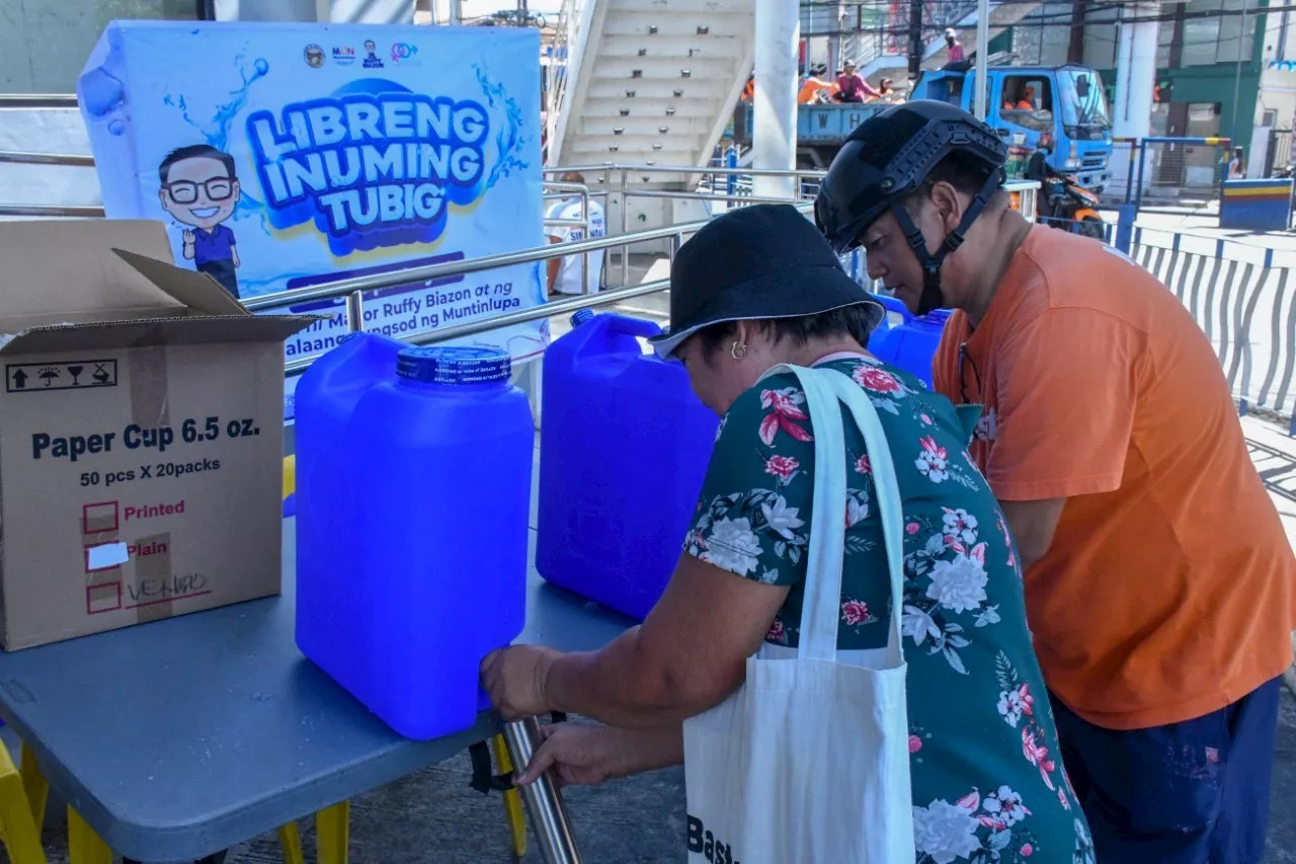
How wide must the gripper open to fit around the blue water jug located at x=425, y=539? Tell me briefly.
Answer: Around 0.26 meters, I'd say.
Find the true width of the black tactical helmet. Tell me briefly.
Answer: roughly 0.21 meters
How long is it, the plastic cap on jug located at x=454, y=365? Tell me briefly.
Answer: Looks like 0.13 meters.
